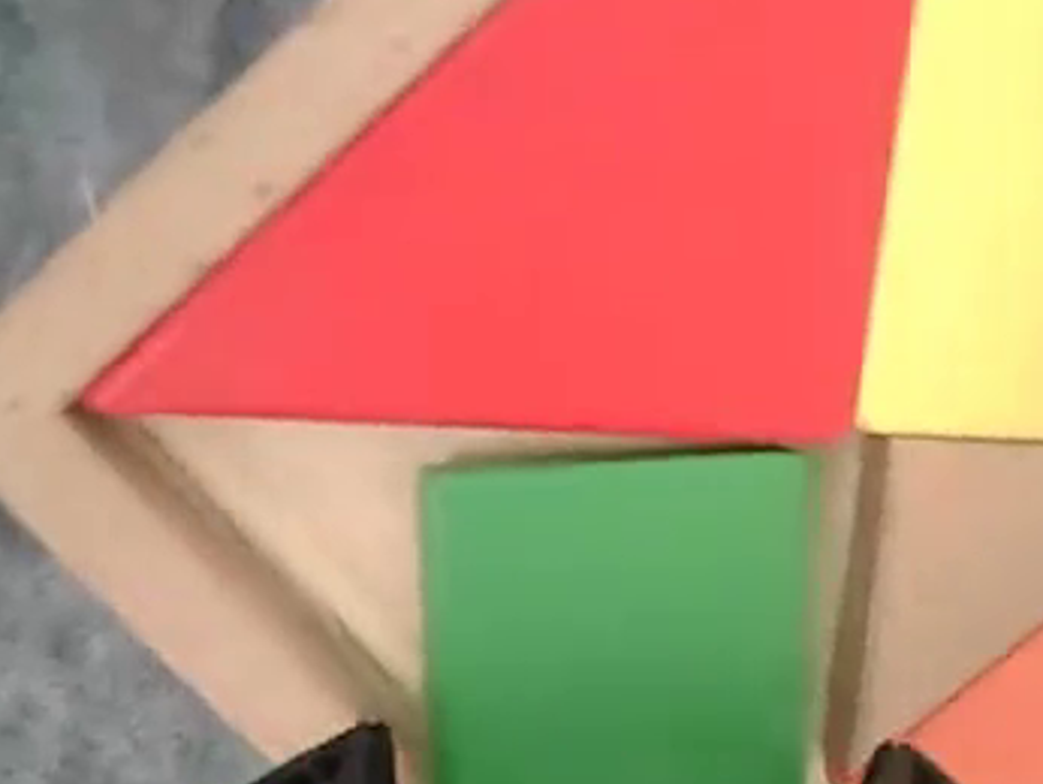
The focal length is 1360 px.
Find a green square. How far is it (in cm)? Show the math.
Location: (613, 604)
Edges: (428, 664), (808, 646)
Size in the image = √((808 - 428)² + (664 - 646)²) = 380 px
Physical size ≈ 3.8 cm
Distance = focal length · physical size / size in the image = 1360 · 3.8 / 380 = 13.6 cm
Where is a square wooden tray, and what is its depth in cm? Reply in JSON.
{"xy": [251, 544], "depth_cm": 13.8}
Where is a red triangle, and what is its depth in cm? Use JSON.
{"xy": [607, 224], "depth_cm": 12.5}
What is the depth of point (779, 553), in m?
0.14
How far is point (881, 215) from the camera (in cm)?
12.8
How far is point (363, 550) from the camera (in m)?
0.14
